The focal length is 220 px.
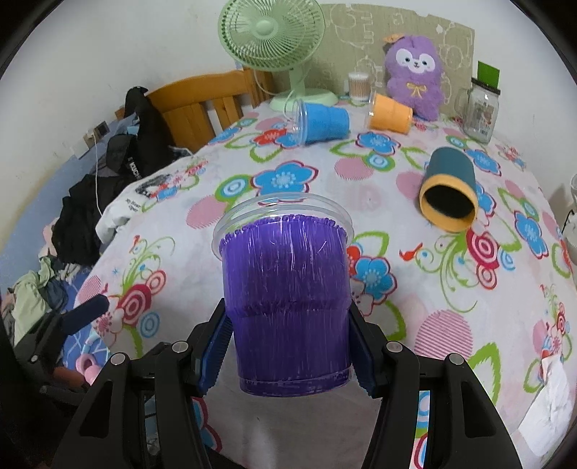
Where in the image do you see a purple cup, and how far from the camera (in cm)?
[287, 299], 8.4 cm

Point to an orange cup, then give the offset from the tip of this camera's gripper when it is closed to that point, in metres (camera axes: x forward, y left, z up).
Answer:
(391, 113), offset (0.165, -0.175, 0.261)

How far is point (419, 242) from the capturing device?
0.191 m

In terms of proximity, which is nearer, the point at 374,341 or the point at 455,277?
the point at 374,341

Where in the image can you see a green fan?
(278, 40)

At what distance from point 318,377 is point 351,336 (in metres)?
0.025

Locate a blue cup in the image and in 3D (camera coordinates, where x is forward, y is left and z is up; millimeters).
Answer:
(320, 120), at (286, -49, 186)

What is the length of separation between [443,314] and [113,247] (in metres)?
0.413

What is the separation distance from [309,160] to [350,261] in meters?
0.175

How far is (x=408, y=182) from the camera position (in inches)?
9.58

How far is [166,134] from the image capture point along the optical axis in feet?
2.555

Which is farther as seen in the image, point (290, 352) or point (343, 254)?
point (343, 254)

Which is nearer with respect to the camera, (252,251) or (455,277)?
(252,251)

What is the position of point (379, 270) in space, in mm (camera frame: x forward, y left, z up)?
(182, -80, -20)

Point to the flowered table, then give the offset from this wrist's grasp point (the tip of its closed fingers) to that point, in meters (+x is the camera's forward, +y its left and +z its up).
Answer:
(426, 274), offset (0.041, -0.124, 0.012)

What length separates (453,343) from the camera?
12.9cm

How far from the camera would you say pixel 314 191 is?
0.839 feet

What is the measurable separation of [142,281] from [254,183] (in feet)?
0.615

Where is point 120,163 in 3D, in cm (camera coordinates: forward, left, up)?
(66.7, 67.7, 33.8)

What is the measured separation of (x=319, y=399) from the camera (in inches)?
5.04

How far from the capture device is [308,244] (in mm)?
91

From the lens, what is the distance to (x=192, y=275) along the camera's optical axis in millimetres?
209
